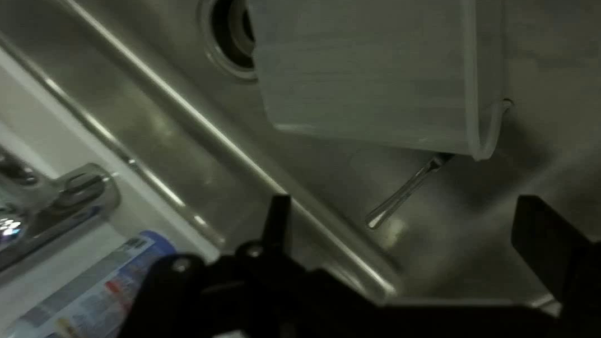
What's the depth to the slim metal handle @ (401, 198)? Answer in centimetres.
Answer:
The camera is 45.8 centimetres from the slim metal handle @ (401, 198).
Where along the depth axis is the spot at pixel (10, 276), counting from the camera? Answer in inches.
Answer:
Close to 16.4 inches.
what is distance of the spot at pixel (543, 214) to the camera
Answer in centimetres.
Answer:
Approximately 13.6 centimetres.
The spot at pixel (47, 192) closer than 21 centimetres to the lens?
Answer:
No
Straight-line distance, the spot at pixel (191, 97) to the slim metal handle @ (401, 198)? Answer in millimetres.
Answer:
Looks like 309 millimetres.
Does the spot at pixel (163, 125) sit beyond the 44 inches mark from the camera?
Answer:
No
